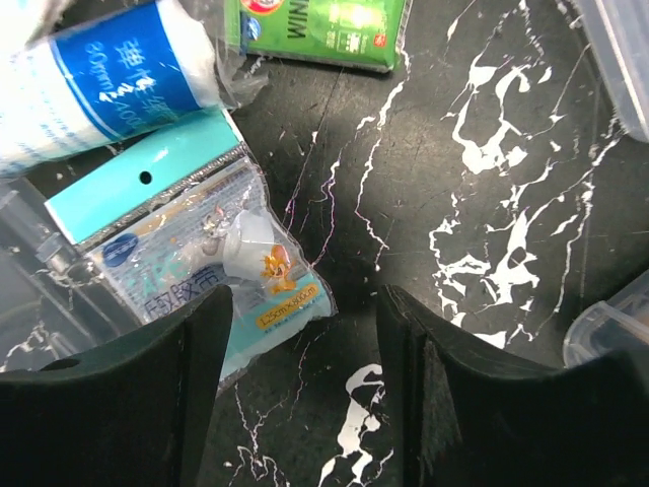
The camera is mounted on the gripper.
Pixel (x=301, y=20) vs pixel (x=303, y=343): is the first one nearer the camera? Yes
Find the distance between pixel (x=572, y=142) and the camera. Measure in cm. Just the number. 15
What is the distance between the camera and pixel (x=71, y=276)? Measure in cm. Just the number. 17
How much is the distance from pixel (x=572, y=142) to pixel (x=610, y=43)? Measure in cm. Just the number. 4
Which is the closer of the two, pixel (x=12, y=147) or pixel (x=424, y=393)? pixel (x=424, y=393)
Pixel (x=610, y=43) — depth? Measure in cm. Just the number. 14
